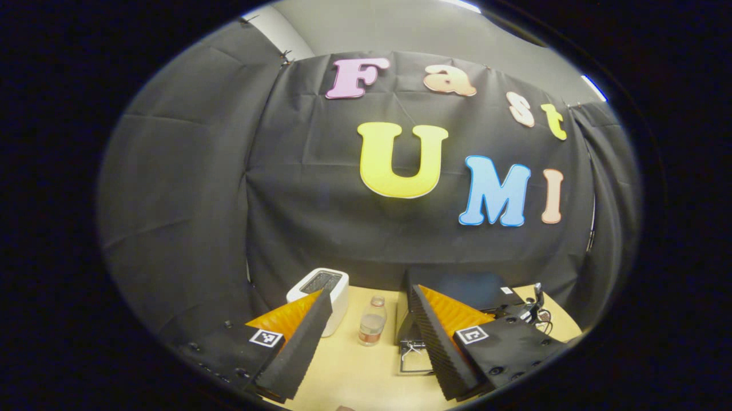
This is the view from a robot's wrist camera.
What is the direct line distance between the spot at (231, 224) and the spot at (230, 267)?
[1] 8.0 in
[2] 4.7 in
[1] 8.0 in
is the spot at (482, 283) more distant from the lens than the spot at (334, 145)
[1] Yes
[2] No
[2] No
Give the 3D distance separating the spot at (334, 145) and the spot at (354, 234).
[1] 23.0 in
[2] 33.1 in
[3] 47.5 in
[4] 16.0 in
[4] 16.0 in
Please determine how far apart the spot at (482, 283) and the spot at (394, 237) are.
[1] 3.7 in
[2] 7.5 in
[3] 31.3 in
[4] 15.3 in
[4] 15.3 in
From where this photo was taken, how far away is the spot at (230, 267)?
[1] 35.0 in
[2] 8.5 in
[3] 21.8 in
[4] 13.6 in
[3] 21.8 in
